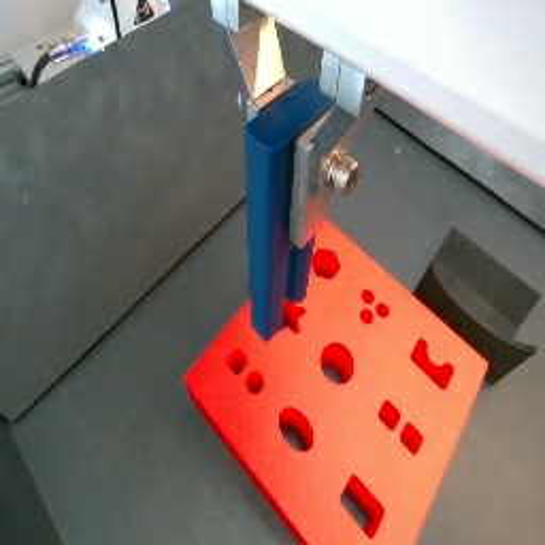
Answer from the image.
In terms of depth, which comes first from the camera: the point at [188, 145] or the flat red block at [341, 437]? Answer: The flat red block at [341, 437].
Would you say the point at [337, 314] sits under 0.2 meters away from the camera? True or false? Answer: False.
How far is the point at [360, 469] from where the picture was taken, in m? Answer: 0.305 meters.
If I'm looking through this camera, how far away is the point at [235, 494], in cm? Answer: 33.8 centimeters.
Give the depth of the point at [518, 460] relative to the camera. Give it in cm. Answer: 35.9 centimeters.
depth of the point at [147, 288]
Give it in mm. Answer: 425 millimeters.
